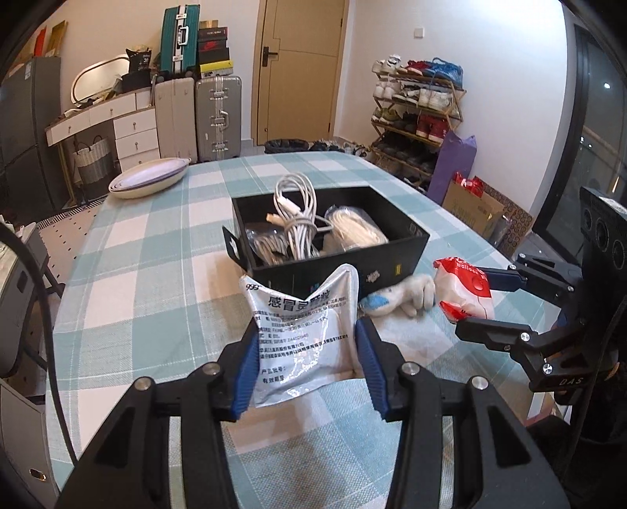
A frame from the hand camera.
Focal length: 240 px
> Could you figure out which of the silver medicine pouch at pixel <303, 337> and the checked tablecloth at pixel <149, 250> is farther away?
I think the checked tablecloth.
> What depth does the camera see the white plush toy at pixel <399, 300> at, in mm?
220 millimeters or so.
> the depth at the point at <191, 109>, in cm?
Roughly 132.5 centimeters from the viewpoint.
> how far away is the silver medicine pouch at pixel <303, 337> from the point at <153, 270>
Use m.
Somewhere around 0.231 meters.
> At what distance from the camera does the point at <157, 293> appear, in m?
It's about 0.223 meters away.
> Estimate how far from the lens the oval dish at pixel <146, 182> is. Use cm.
Looks like 35.4 centimeters.
